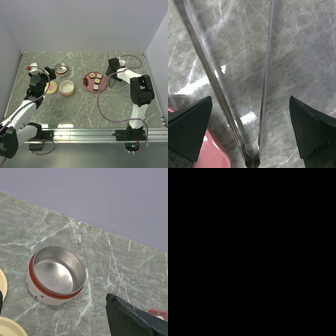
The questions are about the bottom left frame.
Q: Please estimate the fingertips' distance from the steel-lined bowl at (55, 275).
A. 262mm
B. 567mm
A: A
